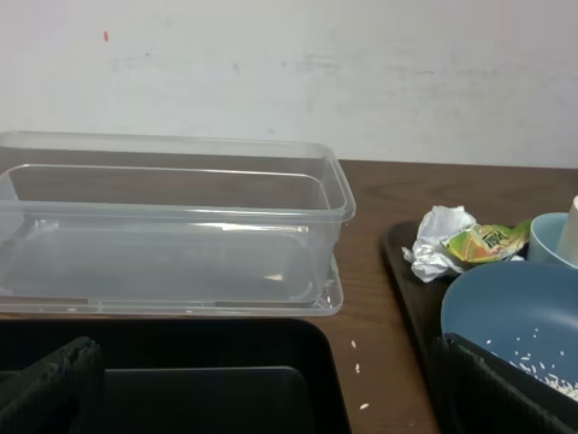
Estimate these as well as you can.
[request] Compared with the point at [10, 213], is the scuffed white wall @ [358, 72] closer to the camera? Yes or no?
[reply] No.
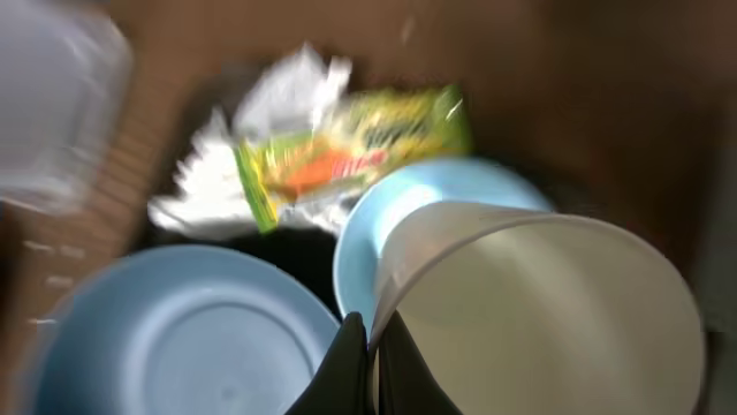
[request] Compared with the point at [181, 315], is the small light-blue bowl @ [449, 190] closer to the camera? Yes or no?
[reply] Yes.
